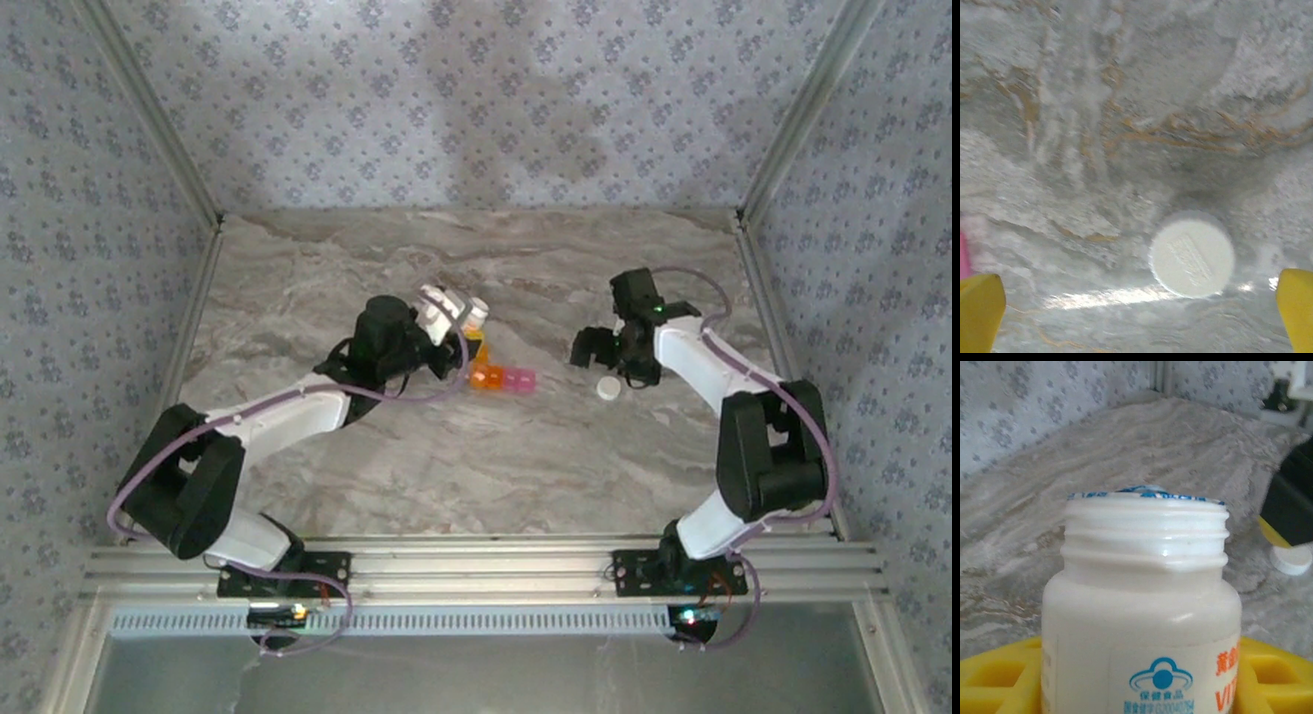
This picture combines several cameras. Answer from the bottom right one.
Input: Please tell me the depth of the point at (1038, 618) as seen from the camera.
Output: 28.6 cm
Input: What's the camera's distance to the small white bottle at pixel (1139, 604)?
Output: 5.3 cm
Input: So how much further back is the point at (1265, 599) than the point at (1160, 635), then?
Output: 24.9 cm
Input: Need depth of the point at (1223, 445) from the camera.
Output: 51.0 cm
